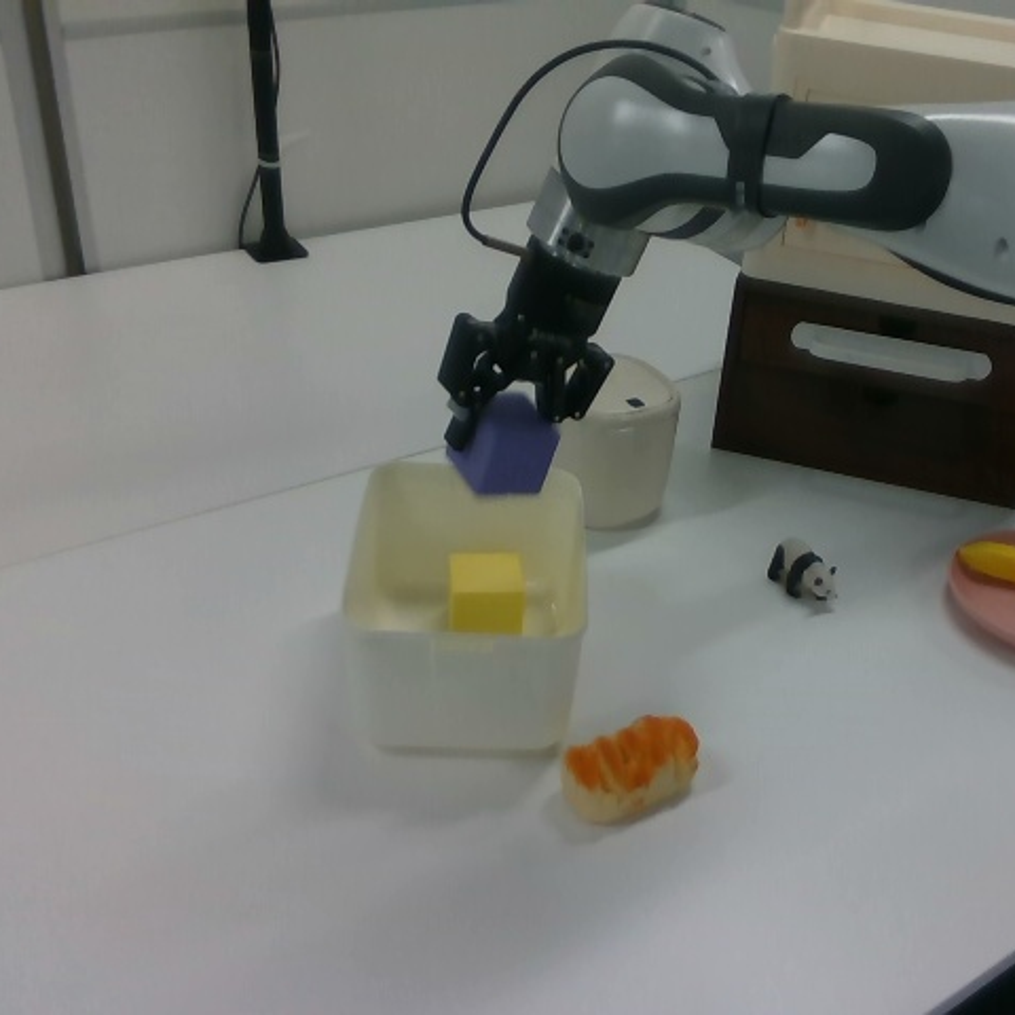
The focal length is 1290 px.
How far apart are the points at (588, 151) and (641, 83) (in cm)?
5.0
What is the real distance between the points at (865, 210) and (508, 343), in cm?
34.6
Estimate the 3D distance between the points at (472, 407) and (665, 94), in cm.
30.7
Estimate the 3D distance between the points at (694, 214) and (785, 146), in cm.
11.2
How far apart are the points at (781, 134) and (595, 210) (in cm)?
13.5
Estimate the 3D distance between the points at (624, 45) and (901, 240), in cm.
28.2
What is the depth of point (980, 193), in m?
0.68
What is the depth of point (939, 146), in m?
0.68
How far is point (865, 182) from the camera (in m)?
0.69
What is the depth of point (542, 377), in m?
0.99
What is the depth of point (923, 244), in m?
0.70
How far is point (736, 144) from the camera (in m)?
0.72
